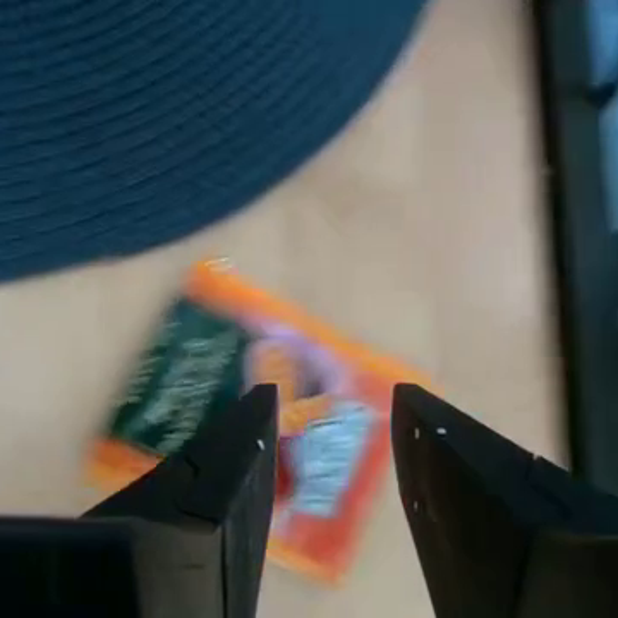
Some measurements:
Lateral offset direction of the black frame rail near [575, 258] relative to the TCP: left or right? Right.
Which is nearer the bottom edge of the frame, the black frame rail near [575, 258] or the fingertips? The fingertips are nearer the bottom of the frame than the black frame rail near [575, 258].
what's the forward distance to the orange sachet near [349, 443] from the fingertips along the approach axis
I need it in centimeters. Still 4.2 centimeters.
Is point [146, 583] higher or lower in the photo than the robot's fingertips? Point [146, 583] is lower in the photo.
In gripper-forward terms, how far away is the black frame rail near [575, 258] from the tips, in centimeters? 9.0 centimeters ahead.
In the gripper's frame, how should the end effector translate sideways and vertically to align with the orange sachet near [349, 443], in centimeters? The gripper should go 1.2 centimeters to the right and 3.5 centimeters down.
